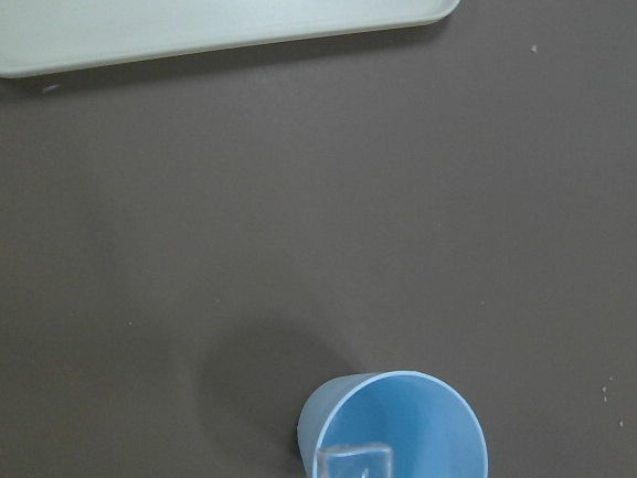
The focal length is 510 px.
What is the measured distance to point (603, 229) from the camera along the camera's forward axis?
1.130ft

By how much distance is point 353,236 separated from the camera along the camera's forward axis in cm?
30.2

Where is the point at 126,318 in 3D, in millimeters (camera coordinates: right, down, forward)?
(-99, 41, 265)

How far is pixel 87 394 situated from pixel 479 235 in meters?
0.239

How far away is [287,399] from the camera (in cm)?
27.8

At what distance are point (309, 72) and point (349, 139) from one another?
47mm

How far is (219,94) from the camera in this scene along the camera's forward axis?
29.6 centimetres

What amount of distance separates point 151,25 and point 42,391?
202 mm

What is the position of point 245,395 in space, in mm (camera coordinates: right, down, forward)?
(-39, 84, 273)

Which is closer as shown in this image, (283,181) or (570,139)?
(283,181)

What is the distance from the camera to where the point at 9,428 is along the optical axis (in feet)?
0.803

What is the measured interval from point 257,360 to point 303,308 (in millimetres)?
37

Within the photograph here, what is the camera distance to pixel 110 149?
277 millimetres

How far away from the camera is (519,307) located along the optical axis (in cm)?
32.0

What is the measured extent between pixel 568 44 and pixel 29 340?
1.264ft

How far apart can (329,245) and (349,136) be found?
2.70 inches

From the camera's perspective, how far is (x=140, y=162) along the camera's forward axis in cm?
28.0

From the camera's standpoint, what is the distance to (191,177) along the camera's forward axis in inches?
11.21

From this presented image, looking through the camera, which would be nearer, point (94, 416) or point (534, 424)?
point (94, 416)

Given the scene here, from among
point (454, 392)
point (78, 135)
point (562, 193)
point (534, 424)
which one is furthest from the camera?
point (562, 193)

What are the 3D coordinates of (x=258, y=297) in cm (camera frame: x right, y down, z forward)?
(-3.3, 3.2, 28.3)

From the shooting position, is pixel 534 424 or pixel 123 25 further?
pixel 534 424

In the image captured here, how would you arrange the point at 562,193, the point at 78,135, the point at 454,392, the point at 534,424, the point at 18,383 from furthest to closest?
the point at 562,193, the point at 534,424, the point at 78,135, the point at 18,383, the point at 454,392
